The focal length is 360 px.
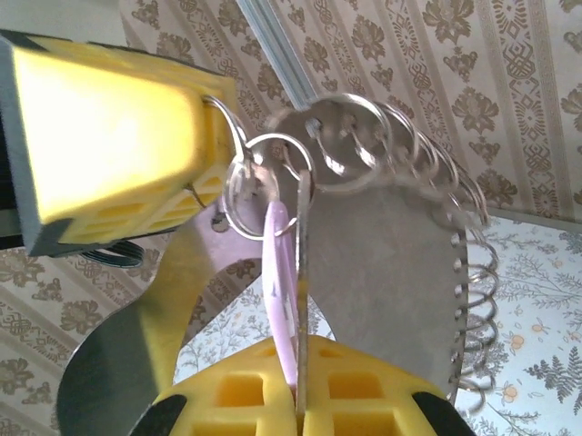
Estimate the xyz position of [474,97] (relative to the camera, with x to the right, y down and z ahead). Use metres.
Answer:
(0.246, -0.164, 0.480)

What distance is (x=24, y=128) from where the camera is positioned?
6.9 centimetres

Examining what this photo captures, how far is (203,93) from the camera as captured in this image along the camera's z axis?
67 millimetres

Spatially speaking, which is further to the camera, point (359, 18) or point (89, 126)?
point (359, 18)

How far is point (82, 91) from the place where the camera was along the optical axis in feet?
0.215

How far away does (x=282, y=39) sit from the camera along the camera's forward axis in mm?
692

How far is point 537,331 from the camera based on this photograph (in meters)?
0.383

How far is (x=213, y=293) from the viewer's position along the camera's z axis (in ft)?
2.497

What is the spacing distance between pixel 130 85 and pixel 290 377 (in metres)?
0.062

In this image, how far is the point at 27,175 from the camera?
74 millimetres

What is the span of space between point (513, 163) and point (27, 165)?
0.568 metres

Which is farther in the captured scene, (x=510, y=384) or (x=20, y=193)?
(x=510, y=384)

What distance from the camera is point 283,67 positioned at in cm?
71.8

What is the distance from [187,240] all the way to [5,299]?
63.3 cm

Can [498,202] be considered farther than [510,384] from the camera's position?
Yes

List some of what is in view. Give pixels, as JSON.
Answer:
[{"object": "small split ring", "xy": [233, 195]}, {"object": "lilac key", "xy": [280, 263]}, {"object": "keyring", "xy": [278, 282]}]

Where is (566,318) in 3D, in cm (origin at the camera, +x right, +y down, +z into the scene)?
(29.5, 10.9, 38.0)

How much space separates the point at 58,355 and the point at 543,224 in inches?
32.26
